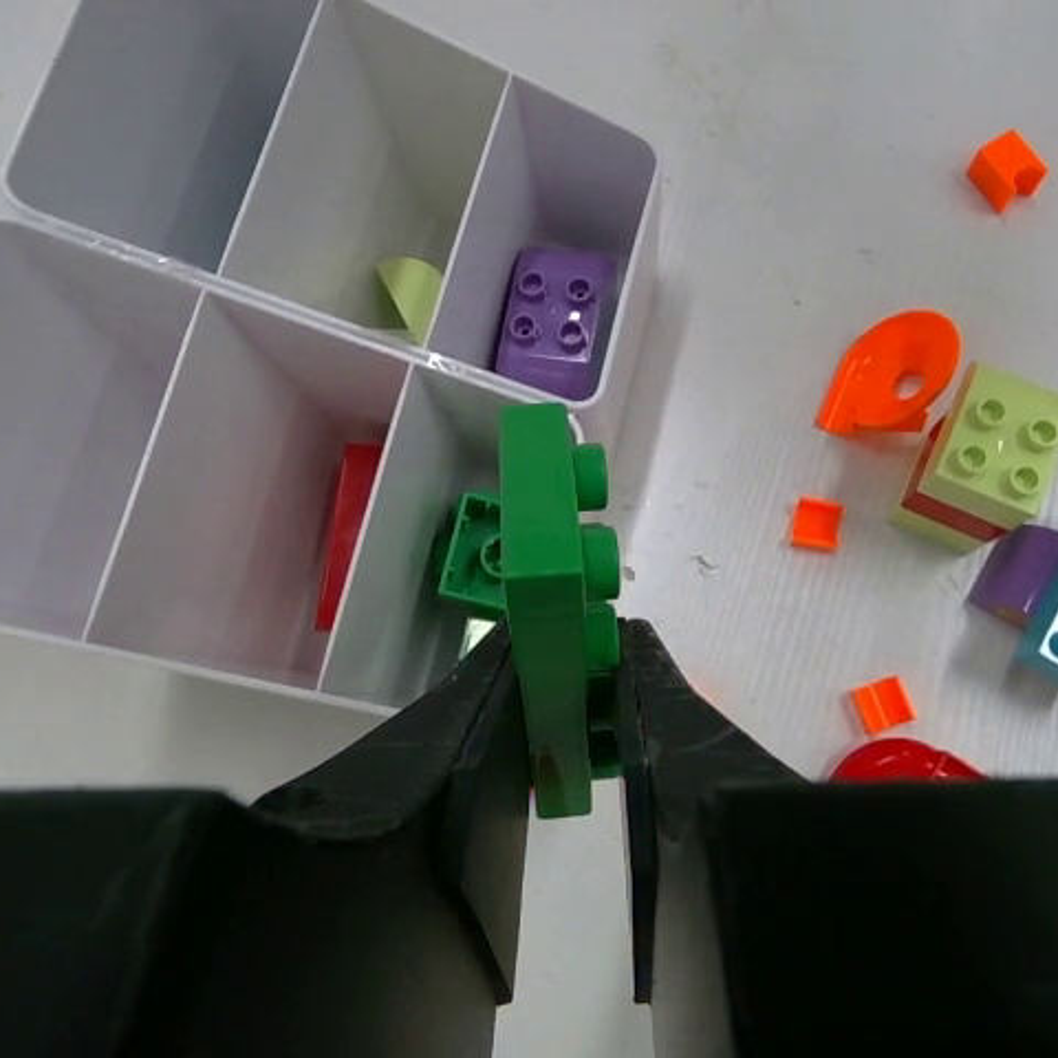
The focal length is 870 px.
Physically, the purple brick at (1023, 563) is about 34mm in length.
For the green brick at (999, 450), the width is 34mm.
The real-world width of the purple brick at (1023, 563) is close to 22mm.
